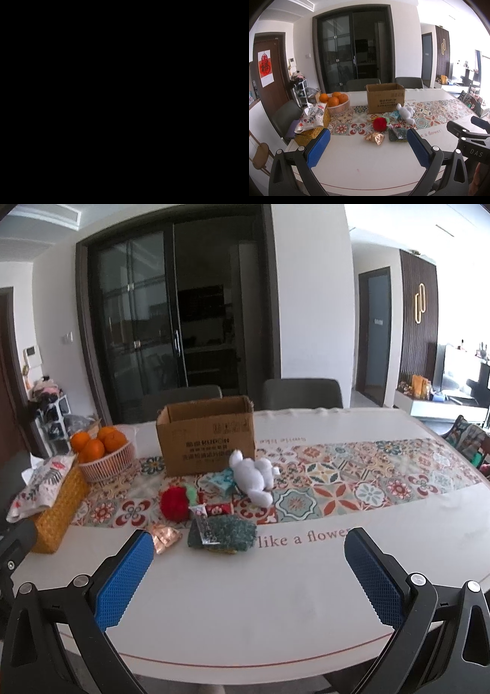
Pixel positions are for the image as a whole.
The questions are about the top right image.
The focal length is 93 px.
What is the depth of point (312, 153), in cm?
6.6
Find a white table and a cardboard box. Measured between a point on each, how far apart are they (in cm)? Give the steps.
White table: at (363, 165), depth ≈ 29.5 cm
Cardboard box: at (385, 98), depth ≈ 54.1 cm
Offset across the image ≈ 29.3 cm
Depth offset = 54.1 - 29.5 = 24.6 cm
Straight-line distance = √(offset across the image² + depth offset²) = √(29.3² + 24.6²) = 38.3 cm
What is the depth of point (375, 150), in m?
0.356
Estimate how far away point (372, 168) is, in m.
0.284
